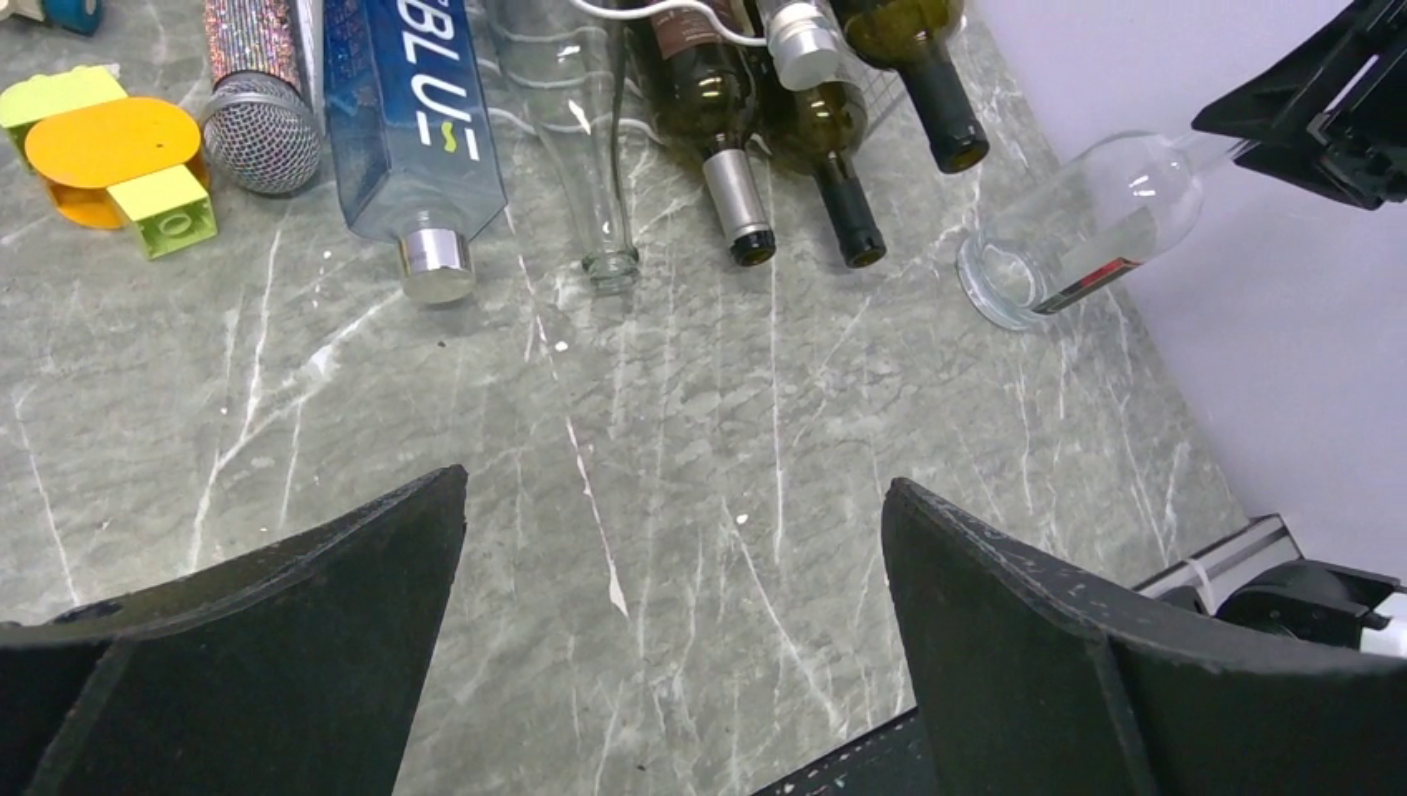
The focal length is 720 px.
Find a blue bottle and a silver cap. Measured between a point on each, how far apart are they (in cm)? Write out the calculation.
Blue bottle: at (422, 198), depth ≈ 32.6 cm
Silver cap: at (437, 264), depth ≈ 32.8 cm
Difference in the image plane ≈ 3.1 cm
Depth difference = 32.8 − 32.6 = 0.2 cm
Total distance = √(difference in the image plane² + depth difference²) = √(3.1² + 0.2²) = 3.1 cm
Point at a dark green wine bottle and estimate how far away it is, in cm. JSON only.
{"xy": [696, 75], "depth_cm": 44.2}
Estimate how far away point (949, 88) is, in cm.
40.7
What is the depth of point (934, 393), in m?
0.527
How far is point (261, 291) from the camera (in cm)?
34.6
